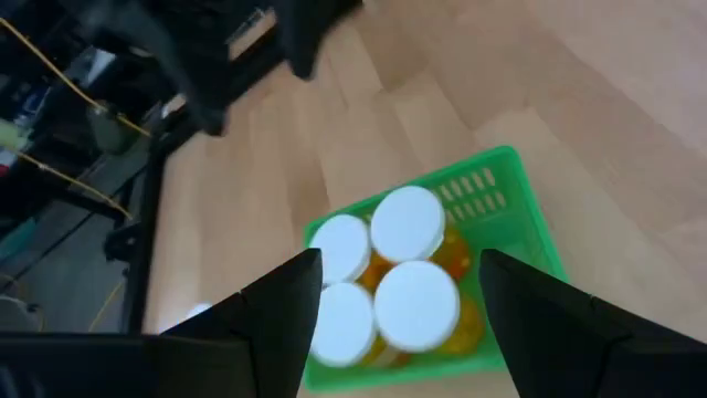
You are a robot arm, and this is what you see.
1. Estimate the true distance between the small bright green plastic basket at pixel (482, 189) and the pill bottle at pixel (349, 344). Roughly is fine.
Straight-line distance, the small bright green plastic basket at pixel (482, 189) to the pill bottle at pixel (349, 344): 13 centimeters.
2. depth from camera for the white cap at pixel (415, 303)
Roughly is fine.
The distance from the camera to the white cap at pixel (415, 303) comes out to 18 centimeters.
3. How far is the small bright green plastic basket from me, looking through this camera? Roughly is fine.
As far as I can tell, the small bright green plastic basket is 23 centimeters from the camera.
4. Is the white cap at pixel (415, 303)'s width under 2 centimeters?
no
